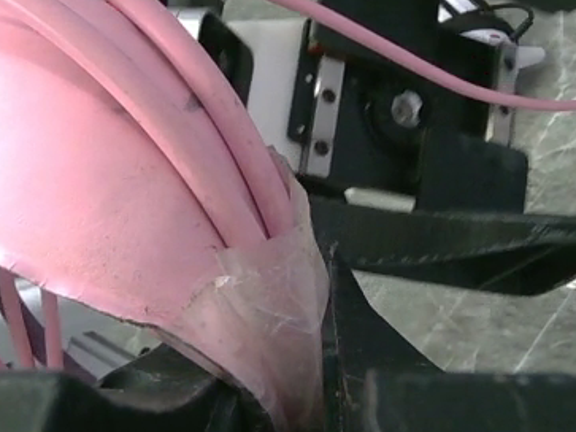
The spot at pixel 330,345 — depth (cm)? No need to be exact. 9 centimeters
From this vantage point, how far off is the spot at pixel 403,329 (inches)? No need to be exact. 24 inches
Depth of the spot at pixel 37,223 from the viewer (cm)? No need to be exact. 8 centimeters
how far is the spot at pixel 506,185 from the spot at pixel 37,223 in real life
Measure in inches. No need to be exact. 8 inches
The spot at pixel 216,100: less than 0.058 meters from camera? no
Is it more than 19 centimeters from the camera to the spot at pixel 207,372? no
